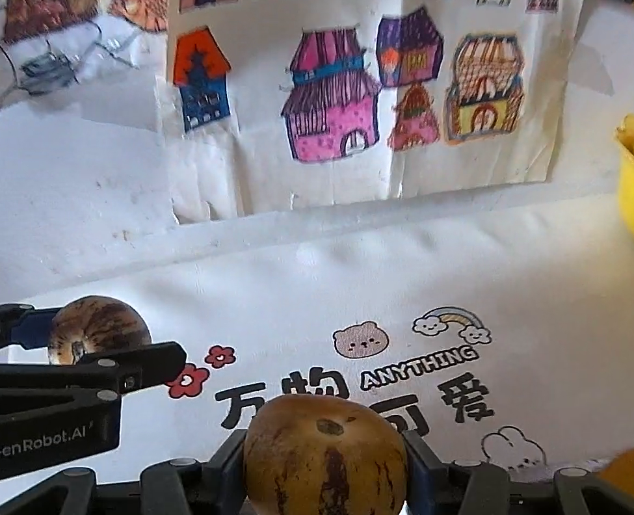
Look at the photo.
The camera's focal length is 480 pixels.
Quick one: depth of the surface at (431,218)? [inches]
I'd estimate 18.2 in.
Who is nearer to the camera, the surface at (621,447) or the surface at (459,266)?
The surface at (621,447) is closest.
Which is closer: the surface at (449,370), the surface at (560,424)?
Pretty sure it's the surface at (560,424).
What is the depth value of the surface at (464,277)? [inches]
It's 15.5 in away.
what is distance between the surface at (464,277) and the surface at (621,447)
[inches]
Estimated: 7.5 in.
How far does the surface at (4,263) lie from the point of view of this shot? [inches]
Depth: 14.9 in.
I want to know how far the surface at (449,370) is from the surface at (4,263). [inches]
Looks like 15.3 in.
Quick check: how far is the surface at (459,266) from the surface at (560,424)? [inches]
approx 6.7 in
